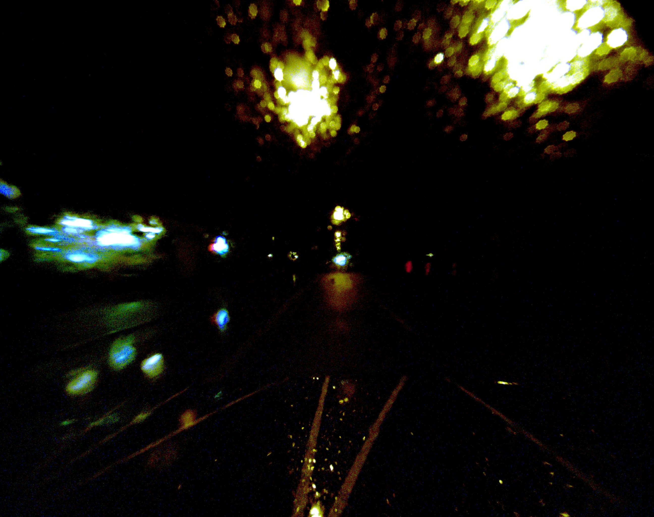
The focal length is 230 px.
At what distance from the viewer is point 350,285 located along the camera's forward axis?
12.7 metres

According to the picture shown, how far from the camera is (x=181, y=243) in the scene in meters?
13.9

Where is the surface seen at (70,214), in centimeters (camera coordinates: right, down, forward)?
(-920, -166, 819)

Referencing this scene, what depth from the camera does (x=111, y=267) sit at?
10.2 meters

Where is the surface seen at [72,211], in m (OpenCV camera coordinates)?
(-9.10, -1.77, 8.19)

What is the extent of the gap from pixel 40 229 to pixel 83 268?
4463 millimetres

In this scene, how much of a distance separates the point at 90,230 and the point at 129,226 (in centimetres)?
264

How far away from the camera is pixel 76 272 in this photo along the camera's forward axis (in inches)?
372

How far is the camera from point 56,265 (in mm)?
9788

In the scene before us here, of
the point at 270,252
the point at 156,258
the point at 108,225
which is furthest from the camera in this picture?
the point at 270,252

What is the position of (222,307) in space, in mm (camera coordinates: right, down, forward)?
(-4253, 1858, 9205)

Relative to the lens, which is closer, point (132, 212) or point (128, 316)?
point (128, 316)

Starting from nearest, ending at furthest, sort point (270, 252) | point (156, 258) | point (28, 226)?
point (28, 226) < point (156, 258) < point (270, 252)

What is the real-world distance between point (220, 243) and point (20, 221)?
38.0 ft

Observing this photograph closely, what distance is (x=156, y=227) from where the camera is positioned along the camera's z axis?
9.86 meters

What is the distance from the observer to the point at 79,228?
989 cm

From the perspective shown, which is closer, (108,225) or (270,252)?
(108,225)

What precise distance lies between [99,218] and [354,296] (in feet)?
32.3

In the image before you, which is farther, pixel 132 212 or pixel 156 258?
pixel 156 258

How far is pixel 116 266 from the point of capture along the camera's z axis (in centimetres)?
1018

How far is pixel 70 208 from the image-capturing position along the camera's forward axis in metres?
8.17

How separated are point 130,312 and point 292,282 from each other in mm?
10190

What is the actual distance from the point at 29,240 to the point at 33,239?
97 mm
